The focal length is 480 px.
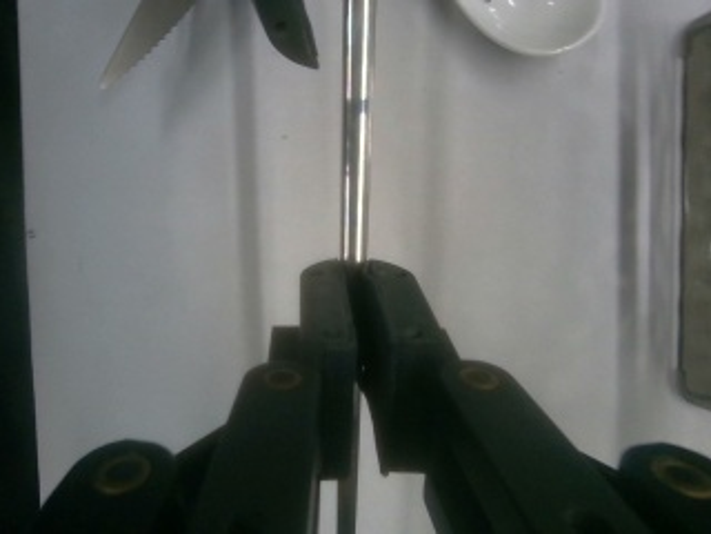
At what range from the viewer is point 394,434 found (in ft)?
0.250

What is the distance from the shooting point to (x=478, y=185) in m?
0.187

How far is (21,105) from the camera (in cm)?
15.6

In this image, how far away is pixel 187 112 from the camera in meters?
0.166

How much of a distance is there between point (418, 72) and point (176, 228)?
0.346 ft

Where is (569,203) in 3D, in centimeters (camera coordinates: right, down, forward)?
(8.2, -2.4, 19.3)

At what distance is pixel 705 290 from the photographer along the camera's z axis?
18.8cm

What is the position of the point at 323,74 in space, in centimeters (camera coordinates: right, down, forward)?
(-1.2, -7.0, 17.5)

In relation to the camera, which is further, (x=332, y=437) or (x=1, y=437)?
(x=1, y=437)

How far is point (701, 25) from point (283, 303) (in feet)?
0.609

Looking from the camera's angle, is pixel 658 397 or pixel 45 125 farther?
pixel 658 397

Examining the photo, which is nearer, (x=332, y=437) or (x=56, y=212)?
(x=332, y=437)

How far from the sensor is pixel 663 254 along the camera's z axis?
200 mm

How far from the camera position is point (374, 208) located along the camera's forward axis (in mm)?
180

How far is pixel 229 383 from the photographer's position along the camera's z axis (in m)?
0.172

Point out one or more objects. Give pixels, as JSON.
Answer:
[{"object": "shiny steel utensil handle", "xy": [354, 134]}, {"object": "small white dish", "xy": [527, 18]}]

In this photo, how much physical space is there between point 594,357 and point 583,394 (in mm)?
15
